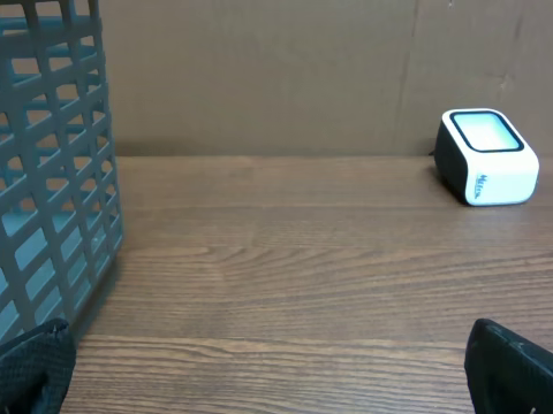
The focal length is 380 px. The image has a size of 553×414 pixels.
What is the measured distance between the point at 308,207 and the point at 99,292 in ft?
0.844

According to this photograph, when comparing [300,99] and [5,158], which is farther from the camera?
[300,99]

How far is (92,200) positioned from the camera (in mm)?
281

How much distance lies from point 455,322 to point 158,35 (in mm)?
531

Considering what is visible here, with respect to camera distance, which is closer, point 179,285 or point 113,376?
point 113,376

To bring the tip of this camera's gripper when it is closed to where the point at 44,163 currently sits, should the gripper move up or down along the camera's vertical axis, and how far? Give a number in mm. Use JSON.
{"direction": "up", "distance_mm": 59}

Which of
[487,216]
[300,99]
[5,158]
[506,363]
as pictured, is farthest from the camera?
[300,99]

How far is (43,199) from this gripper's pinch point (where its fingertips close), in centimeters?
18.4

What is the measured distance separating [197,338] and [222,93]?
0.404 meters

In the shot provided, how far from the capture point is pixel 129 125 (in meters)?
0.615

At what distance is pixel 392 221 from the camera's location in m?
0.450

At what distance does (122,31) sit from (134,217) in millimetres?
293

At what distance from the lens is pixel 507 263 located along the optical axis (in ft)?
1.247

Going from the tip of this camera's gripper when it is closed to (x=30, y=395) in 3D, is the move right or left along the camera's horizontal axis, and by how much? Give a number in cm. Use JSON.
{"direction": "left", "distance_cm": 4.7}

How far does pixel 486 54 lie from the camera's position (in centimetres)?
54.5

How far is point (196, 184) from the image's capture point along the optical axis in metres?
0.531

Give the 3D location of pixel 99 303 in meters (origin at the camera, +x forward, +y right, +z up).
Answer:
(0.329, -0.159, -0.086)

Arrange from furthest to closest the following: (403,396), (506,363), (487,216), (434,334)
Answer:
(487,216), (434,334), (403,396), (506,363)

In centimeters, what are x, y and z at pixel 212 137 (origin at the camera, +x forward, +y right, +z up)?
(62.0, -10.7, 11.6)

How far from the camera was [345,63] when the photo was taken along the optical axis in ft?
1.828

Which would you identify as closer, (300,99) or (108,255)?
(108,255)

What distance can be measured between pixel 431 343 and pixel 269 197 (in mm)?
271

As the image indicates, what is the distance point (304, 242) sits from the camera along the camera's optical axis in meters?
0.412

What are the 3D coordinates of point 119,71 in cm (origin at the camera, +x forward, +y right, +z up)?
(57.4, -24.6, 21.1)

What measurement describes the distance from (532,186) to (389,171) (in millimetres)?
178

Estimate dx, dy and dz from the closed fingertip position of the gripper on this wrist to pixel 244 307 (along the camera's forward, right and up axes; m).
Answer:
(0.232, -0.024, -0.054)

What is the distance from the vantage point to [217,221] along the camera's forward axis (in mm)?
449
